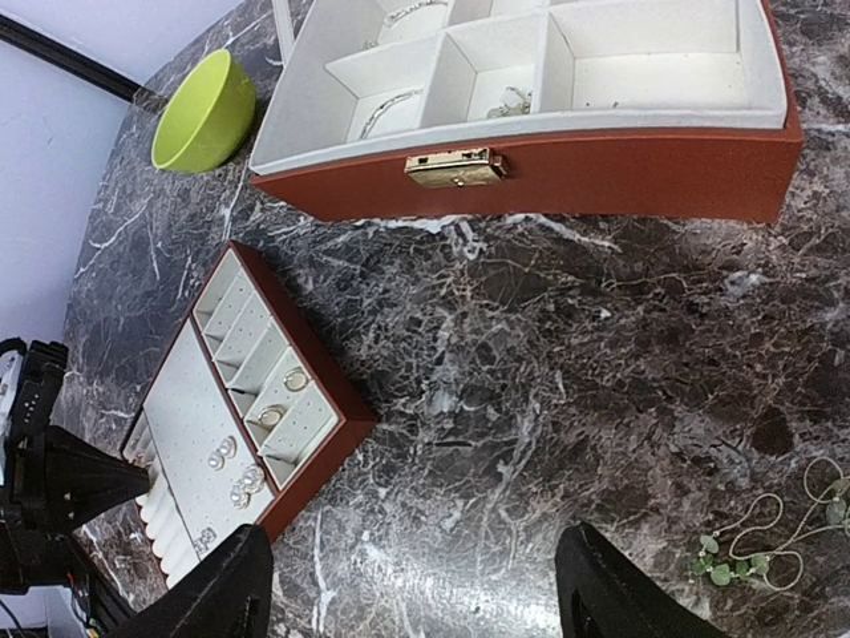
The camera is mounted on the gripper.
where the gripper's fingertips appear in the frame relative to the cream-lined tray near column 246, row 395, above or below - below
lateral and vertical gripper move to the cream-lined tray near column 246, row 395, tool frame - 3.7 inches left, then 2.1 inches down
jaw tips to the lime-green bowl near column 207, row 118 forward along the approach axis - 10.2 inches
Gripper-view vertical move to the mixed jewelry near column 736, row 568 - down
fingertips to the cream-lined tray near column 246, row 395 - 6.9 inches
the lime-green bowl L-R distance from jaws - 5.9 inches left
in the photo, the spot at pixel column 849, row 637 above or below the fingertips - below
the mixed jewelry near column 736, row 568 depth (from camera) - 4.5 inches
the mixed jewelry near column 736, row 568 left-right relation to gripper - right
